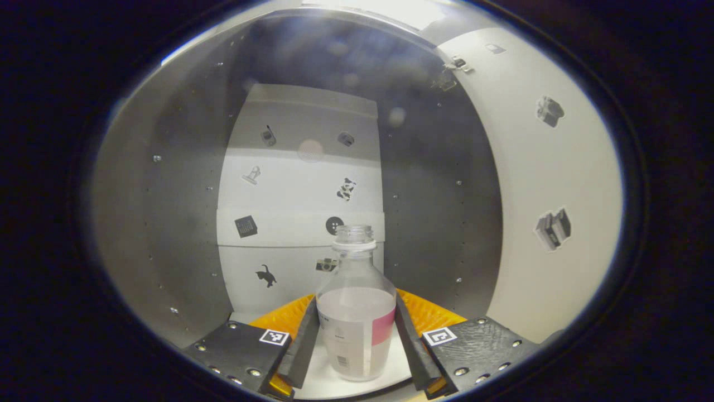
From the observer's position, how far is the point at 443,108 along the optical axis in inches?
4.47

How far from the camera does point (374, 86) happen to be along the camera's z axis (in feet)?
0.566

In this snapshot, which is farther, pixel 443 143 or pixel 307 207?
pixel 307 207

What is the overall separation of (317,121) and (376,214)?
0.447ft

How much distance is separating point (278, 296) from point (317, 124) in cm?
20.7

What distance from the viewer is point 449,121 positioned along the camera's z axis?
11.1cm

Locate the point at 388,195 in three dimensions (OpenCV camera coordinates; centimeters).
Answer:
(3.5, -1.1, 18.7)

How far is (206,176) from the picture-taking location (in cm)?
9.6

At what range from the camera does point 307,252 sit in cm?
15.4

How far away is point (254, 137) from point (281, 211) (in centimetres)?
9.2

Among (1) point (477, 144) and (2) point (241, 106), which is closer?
(1) point (477, 144)

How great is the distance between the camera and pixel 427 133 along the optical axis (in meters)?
0.136

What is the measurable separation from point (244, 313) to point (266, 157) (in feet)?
0.582

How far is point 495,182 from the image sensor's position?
8.1 centimetres

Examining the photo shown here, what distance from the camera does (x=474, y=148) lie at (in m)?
0.093

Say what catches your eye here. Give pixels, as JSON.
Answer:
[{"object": "cabinet door", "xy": [546, 183]}, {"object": "clear plastic bottle", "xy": [357, 312]}, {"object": "grey cabinet", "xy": [167, 223]}]

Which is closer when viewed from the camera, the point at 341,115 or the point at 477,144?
the point at 477,144

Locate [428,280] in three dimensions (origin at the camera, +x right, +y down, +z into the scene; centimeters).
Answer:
(6.0, 7.2, 12.8)
